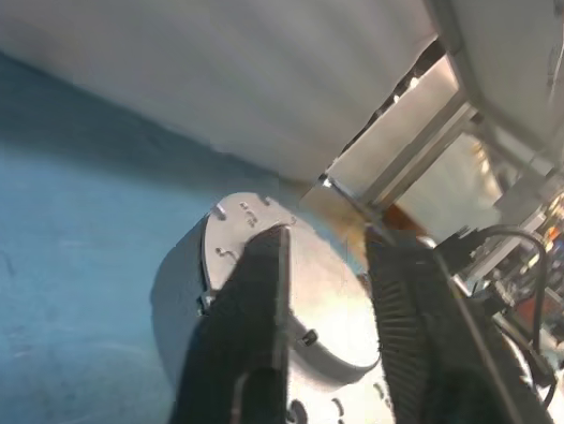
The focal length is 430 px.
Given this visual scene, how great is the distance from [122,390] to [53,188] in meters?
0.19

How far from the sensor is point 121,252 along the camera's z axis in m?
0.33

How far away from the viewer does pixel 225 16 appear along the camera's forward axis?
58.1 centimetres

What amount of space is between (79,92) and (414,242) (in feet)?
1.85

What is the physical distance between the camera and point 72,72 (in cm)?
51.4

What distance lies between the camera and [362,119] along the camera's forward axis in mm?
979

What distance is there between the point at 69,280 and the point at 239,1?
0.46 meters

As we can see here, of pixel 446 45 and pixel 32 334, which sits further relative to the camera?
pixel 446 45

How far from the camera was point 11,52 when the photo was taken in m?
0.46

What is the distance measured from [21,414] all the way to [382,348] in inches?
7.39

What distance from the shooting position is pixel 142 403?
0.23m

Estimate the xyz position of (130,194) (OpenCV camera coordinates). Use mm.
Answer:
(-151, -17, 419)

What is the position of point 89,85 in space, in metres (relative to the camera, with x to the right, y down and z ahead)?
(-0.251, -0.165, 0.543)

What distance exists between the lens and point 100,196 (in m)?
0.38

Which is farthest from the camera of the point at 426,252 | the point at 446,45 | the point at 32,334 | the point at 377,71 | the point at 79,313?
the point at 377,71

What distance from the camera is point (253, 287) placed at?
0.07 m

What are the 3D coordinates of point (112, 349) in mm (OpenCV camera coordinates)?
(-101, 82, 252)

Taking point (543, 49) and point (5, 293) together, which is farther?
point (543, 49)

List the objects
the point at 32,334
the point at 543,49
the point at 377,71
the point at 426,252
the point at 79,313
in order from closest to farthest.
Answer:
the point at 426,252, the point at 32,334, the point at 79,313, the point at 543,49, the point at 377,71

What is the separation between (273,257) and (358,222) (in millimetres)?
941

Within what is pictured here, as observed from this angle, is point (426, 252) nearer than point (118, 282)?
Yes

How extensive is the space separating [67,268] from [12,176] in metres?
0.10

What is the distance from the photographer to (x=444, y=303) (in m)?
0.07
